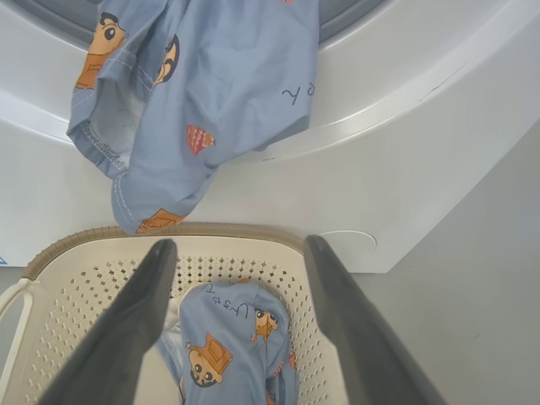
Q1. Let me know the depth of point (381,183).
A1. 296 millimeters

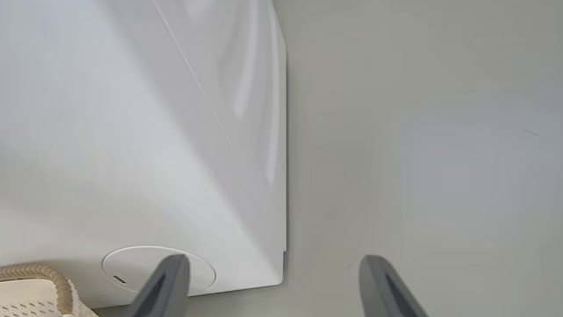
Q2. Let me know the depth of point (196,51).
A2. 307 millimeters

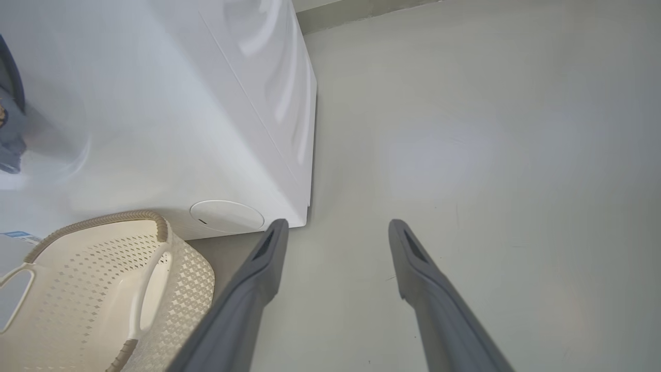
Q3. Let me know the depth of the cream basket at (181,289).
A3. 312 millimeters

